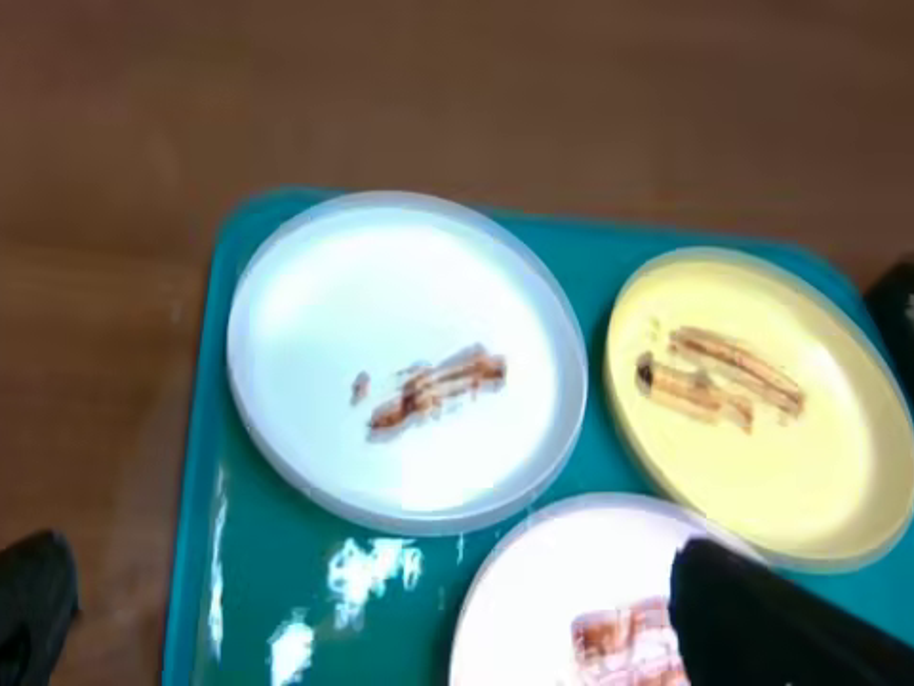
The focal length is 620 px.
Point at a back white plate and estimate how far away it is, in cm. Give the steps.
Location: (406, 353)
Endpoints: (228, 338), (588, 390)
Span in the image = sqrt((588 - 228)**2 + (390 - 338)**2) = 364 px
Real span ~ 18.5 cm
Depth = focal length * real span / span in the image = 620 * 18.5 / 364 = 31.5 cm
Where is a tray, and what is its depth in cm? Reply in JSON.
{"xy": [305, 591], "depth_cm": 27.0}
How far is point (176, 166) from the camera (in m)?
0.367
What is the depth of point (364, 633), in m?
0.266
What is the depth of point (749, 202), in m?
0.451
